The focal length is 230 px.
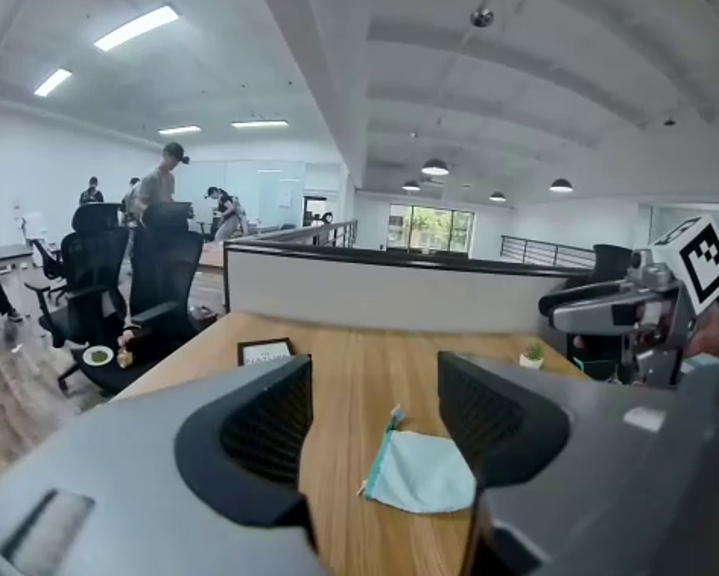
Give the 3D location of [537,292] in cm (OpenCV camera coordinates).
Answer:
(71.9, 4.4, 78.6)

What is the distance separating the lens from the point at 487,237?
5.540 m

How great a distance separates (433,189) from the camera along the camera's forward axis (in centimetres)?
536.8

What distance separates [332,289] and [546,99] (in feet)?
16.049

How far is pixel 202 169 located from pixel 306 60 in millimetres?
5063

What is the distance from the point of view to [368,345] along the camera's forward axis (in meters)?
0.731

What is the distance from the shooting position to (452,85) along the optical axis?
278.4 cm

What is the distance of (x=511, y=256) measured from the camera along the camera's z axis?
5.535m

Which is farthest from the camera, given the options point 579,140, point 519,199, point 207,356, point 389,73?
point 519,199

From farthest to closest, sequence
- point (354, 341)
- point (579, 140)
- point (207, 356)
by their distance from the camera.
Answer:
point (579, 140) → point (354, 341) → point (207, 356)

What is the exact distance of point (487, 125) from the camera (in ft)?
12.224

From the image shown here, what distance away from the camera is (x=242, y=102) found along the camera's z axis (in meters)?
3.667

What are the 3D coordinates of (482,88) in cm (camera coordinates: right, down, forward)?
(209.6, -334.8, 265.4)

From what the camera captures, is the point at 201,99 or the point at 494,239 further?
the point at 494,239

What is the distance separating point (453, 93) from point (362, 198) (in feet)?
10.835

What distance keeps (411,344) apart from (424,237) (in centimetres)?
543.5

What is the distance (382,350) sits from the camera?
707 millimetres

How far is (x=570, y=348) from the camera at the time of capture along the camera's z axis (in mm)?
709

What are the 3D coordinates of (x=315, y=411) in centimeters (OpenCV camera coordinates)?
(-9.3, 26.0, 46.5)

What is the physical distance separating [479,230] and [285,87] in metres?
5.707

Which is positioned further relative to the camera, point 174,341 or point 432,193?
point 432,193

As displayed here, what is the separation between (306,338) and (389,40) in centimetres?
366.4

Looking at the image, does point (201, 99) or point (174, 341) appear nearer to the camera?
point (174, 341)
